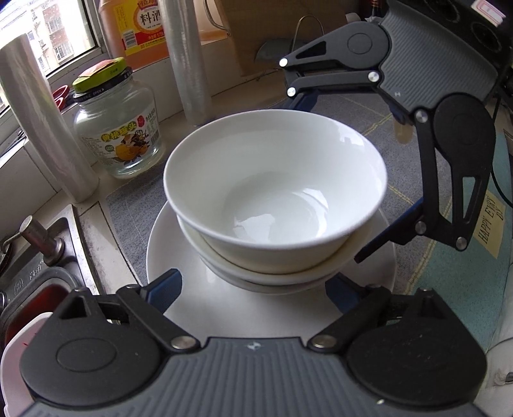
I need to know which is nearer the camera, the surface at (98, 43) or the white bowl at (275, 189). Pretty sure it's the white bowl at (275, 189).
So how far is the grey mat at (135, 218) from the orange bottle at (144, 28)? I get 29 centimeters.
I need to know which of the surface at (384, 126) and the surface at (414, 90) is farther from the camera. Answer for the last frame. The surface at (384, 126) is deeper.
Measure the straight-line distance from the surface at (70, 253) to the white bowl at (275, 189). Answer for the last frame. Estimated: 26 centimeters.
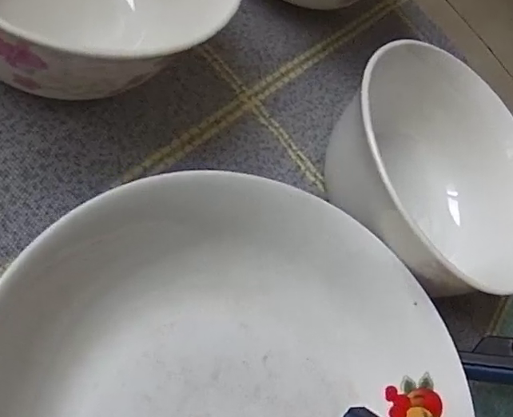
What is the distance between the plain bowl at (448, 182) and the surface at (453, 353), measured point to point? It's about 10 centimeters.
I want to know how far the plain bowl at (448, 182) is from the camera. The plain bowl at (448, 182) sits about 27 centimeters away.
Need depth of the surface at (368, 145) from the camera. Approximately 20 centimeters.
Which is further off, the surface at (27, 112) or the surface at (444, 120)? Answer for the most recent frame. The surface at (444, 120) is deeper.
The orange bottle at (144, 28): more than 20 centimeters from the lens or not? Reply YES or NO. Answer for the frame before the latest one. YES
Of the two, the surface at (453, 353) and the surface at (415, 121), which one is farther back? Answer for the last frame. Farther: the surface at (415, 121)
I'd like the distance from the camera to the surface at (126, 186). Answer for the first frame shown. Maybe 28 centimeters.
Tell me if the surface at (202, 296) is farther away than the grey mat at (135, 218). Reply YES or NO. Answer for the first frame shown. NO
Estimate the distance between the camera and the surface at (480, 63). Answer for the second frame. Roughly 38 centimeters from the viewpoint.
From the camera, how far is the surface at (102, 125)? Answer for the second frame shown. It's 21 centimeters away.
